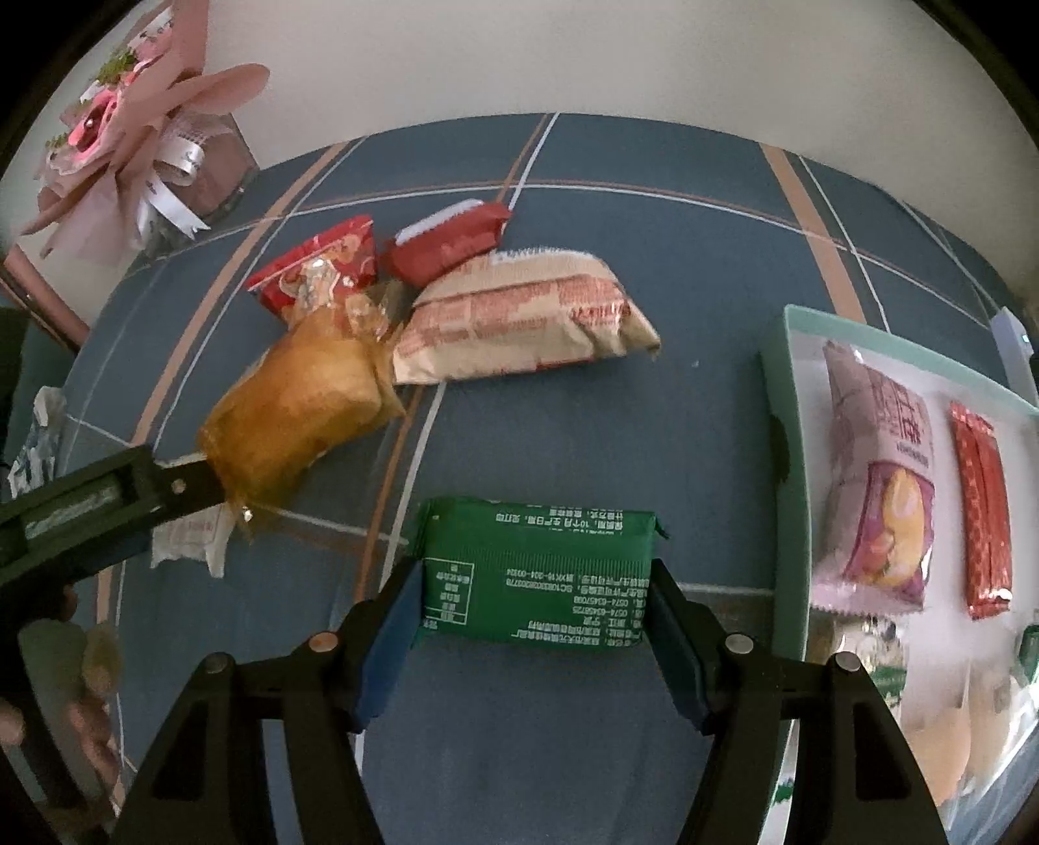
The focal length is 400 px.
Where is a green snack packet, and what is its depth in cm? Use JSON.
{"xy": [528, 573], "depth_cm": 10.5}
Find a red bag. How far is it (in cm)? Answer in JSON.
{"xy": [460, 233], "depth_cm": 13.9}
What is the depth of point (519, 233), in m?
0.196
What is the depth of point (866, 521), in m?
0.090
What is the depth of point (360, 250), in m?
0.163
